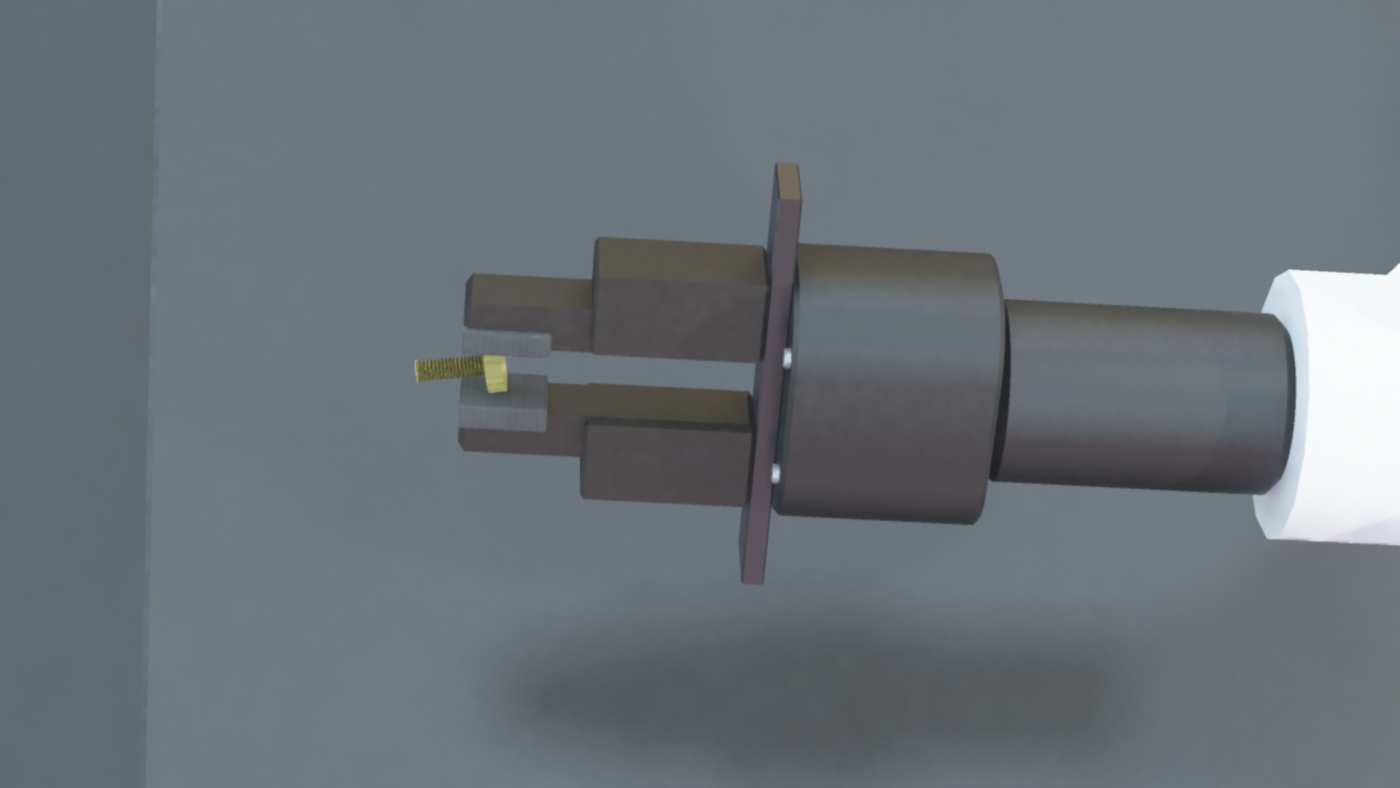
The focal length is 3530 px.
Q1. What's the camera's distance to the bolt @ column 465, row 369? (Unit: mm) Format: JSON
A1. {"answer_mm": 902}

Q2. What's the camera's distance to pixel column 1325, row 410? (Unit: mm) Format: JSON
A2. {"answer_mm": 882}

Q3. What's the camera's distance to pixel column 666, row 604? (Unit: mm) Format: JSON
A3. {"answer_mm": 1061}

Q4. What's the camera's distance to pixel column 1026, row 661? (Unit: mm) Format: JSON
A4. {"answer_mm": 1056}

